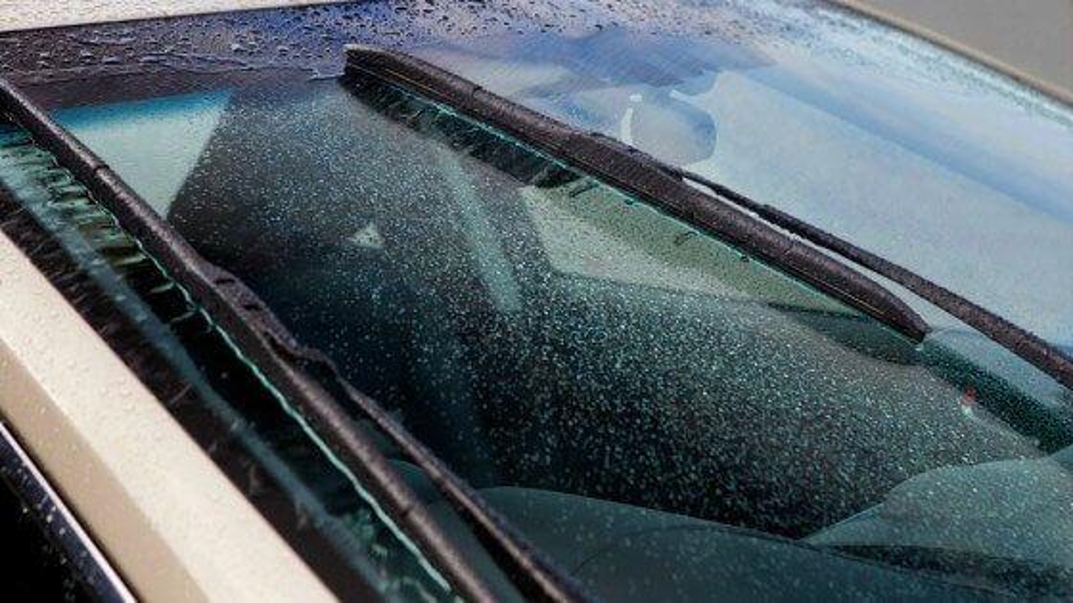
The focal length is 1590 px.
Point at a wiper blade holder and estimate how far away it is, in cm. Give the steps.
Pixel: (640, 182)
Edge pixels: (353, 44), (928, 326)
Apparent size = sqrt((928 - 353)**2 + (326 - 44)**2) = 640 px
Physical size ~ 46.0 cm
Distance from the camera = focal length * physical size / apparent size = 1590 * 46.0 / 640 = 114.3 cm
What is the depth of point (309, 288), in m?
0.985
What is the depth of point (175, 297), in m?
0.940
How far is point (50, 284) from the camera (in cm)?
94.6
